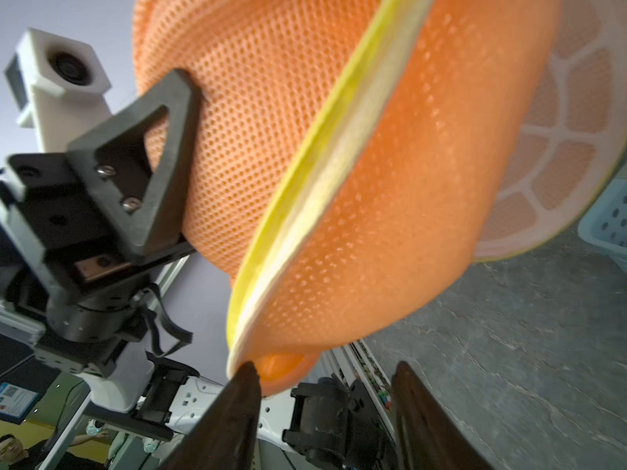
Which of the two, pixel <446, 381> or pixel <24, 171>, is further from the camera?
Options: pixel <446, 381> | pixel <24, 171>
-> pixel <446, 381>
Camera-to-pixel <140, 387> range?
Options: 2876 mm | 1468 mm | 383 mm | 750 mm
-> 383 mm
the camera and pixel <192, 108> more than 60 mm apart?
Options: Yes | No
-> Yes
